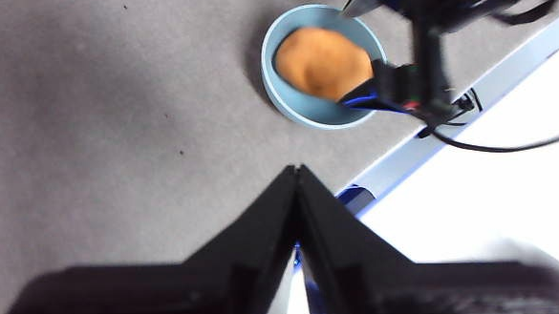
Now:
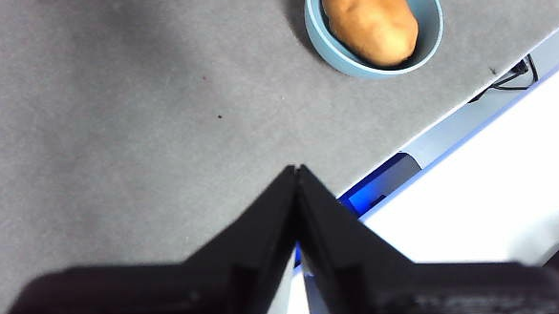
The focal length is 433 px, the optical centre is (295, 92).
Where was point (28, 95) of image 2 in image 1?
out of view
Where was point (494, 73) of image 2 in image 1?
hidden
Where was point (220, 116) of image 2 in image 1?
[181, 152]
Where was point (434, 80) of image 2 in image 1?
[383, 115]
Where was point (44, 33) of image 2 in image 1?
[7, 73]
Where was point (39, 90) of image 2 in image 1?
[0, 128]
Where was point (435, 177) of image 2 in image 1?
[389, 202]
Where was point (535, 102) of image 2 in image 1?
[475, 135]
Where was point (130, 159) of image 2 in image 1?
[90, 196]
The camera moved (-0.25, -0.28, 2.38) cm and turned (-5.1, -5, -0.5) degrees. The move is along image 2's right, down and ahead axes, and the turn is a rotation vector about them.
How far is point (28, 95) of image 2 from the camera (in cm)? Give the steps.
Same point in image 1: out of view, so can't triangulate
Depth ~ 34.1 cm
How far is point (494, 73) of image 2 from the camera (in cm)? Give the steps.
Same point in image 1: hidden, so can't triangulate
Depth ~ 42.9 cm
